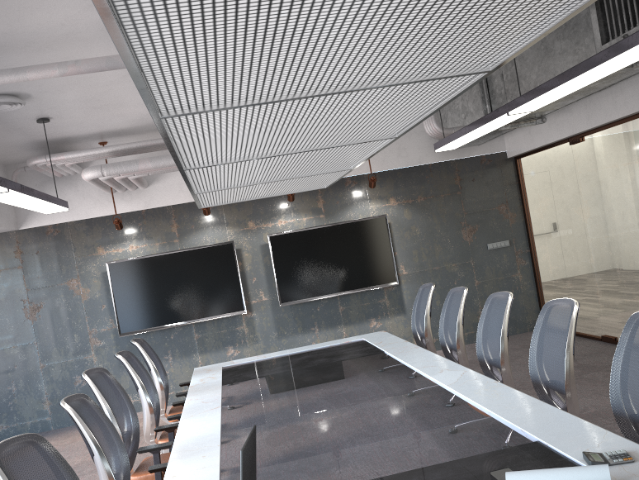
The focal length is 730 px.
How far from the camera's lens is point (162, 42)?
1.94m

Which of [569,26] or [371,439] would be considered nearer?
[371,439]

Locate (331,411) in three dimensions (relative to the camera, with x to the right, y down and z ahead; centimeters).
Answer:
(7, 100, 426)

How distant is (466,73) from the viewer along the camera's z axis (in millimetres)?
2926

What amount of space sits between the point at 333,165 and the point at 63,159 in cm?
373

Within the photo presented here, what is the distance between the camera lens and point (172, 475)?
3532 mm

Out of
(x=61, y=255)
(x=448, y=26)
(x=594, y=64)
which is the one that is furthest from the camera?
(x=61, y=255)

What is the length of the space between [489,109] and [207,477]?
5.80 m

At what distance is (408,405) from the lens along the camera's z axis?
4.08 m

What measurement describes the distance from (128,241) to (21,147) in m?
1.78

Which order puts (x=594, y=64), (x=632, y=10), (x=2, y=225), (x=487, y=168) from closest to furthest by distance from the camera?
(x=594, y=64) < (x=632, y=10) < (x=2, y=225) < (x=487, y=168)

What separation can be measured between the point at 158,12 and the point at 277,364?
195 inches

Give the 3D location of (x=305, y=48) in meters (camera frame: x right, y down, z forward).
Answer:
(-0.04, -0.58, 2.22)

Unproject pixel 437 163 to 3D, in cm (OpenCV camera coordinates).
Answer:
(162, -104, 1000)

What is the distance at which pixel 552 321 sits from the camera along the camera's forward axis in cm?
417

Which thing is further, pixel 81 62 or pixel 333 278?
pixel 333 278

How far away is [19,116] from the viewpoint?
686cm

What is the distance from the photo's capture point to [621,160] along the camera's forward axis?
7539mm

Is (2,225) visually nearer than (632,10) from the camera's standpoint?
No

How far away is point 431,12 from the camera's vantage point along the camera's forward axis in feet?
6.79

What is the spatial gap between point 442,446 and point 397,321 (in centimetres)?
668

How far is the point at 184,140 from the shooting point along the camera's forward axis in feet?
11.5

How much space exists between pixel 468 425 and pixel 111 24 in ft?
8.32
